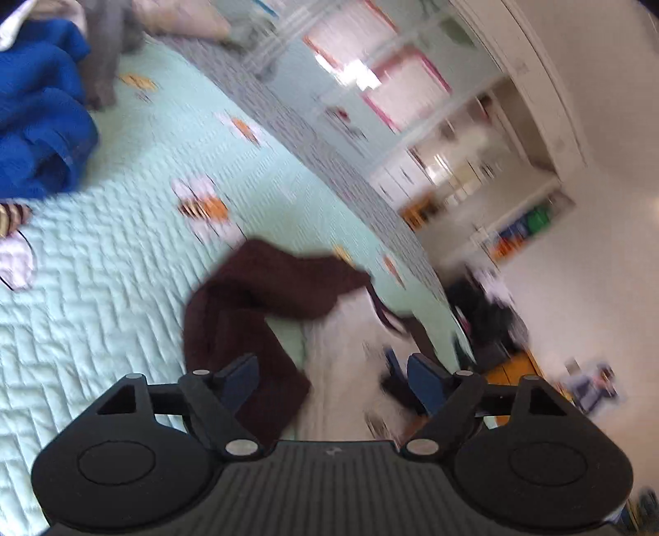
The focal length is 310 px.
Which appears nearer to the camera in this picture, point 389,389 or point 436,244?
point 389,389

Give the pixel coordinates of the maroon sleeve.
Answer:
(263, 304)

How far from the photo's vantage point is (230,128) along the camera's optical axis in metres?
0.60

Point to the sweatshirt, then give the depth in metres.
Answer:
[342, 354], 0.397 metres

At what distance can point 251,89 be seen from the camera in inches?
39.31

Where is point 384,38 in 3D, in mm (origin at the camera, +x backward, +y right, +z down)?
(-1763, 386, -1880)

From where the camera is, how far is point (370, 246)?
0.86 meters

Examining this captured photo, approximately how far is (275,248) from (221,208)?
0.10 meters

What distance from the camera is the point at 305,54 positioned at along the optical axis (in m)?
1.85

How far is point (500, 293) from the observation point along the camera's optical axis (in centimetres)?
207.1

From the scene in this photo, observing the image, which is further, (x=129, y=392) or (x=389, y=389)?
(x=389, y=389)

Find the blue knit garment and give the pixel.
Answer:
(39,119)

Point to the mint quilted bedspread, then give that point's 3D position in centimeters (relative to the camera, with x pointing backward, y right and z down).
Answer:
[103, 289], at (-19.8, -18.7, 0.4)

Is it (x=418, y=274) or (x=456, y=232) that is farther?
(x=456, y=232)

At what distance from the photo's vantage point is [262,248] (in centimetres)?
39.0

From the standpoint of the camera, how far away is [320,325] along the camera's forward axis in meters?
0.40

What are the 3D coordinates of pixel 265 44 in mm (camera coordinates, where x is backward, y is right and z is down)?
(-1762, -521, -1823)

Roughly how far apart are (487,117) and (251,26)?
2.19 m

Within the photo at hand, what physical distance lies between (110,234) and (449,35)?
2.67m

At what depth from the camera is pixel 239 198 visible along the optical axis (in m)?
0.46

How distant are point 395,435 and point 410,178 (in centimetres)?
245.4
